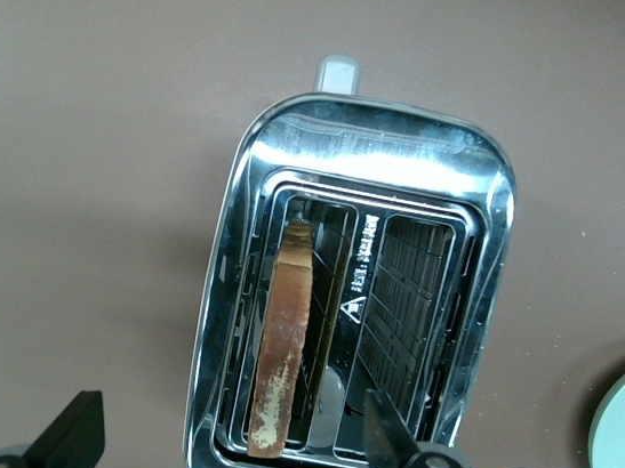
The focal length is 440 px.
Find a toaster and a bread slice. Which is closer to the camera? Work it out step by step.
Toaster: pixel (488, 183), depth ≈ 22.6 cm
Bread slice: pixel (282, 331), depth ≈ 19.2 cm
Comparison: 19.2 < 22.6
Closer to the camera: bread slice
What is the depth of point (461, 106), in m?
0.401
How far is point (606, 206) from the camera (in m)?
0.413
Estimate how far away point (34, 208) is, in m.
0.409
